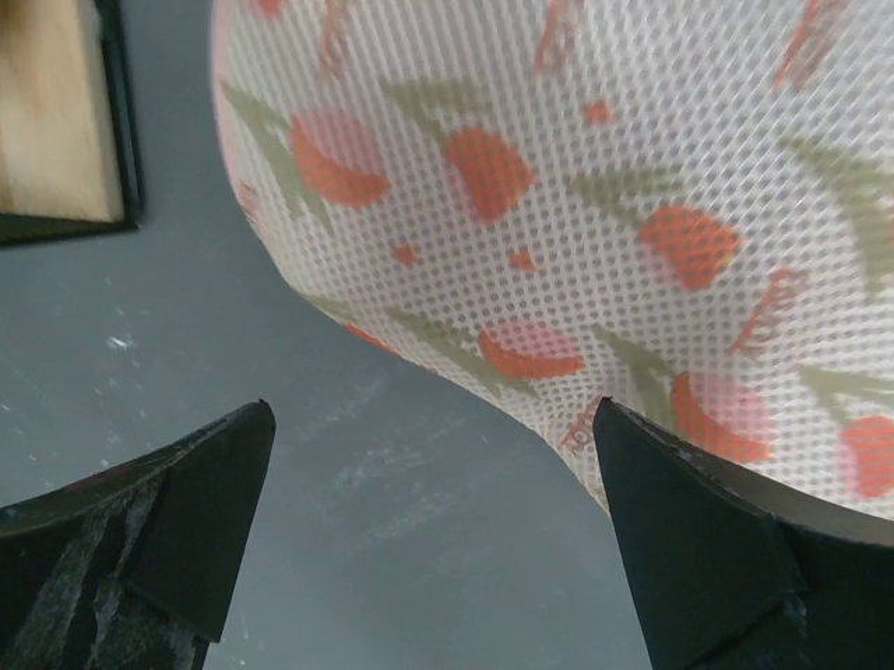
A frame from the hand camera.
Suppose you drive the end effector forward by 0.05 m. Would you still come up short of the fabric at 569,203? No.
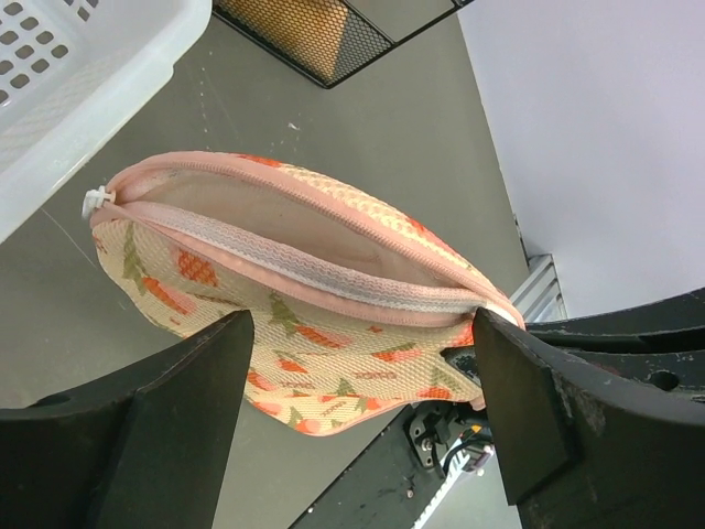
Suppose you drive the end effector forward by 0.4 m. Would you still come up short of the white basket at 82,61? No.
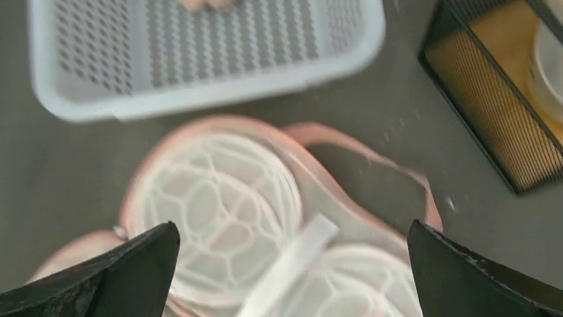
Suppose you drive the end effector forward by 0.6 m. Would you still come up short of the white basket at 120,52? No.
